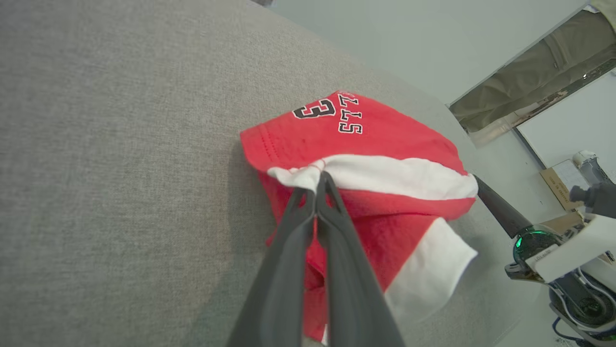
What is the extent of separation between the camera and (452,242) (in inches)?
4.36

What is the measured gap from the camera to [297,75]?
25.7cm

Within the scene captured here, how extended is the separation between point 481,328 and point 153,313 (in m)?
0.32

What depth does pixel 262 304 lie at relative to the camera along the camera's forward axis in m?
0.05

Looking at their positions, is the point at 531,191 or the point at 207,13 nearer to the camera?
the point at 207,13

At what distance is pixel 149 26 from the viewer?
0.596 feet

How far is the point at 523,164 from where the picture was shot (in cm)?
277.0

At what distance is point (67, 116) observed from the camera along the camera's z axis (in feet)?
0.40

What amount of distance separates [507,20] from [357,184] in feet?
3.55

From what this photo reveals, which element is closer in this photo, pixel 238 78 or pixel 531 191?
pixel 238 78

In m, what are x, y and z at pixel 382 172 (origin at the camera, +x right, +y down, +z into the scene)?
(0.041, 0.004, 0.127)

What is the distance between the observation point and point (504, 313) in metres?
0.29

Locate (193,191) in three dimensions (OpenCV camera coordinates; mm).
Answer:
(-68, 15, 140)

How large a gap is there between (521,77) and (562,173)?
2479 mm

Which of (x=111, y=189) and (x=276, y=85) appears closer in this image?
(x=111, y=189)

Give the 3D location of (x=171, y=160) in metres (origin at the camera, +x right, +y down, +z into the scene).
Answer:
(-0.082, -0.003, 0.141)

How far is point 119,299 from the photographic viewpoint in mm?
103

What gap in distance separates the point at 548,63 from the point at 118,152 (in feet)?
5.16

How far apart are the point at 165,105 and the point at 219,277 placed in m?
0.12

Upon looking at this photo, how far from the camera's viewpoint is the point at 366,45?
0.77m

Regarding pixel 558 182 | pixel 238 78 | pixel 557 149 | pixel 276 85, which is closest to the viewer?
pixel 238 78

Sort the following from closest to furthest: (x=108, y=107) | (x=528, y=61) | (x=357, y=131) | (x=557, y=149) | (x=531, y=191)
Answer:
1. (x=108, y=107)
2. (x=357, y=131)
3. (x=528, y=61)
4. (x=531, y=191)
5. (x=557, y=149)

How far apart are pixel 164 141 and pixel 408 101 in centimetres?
40.5
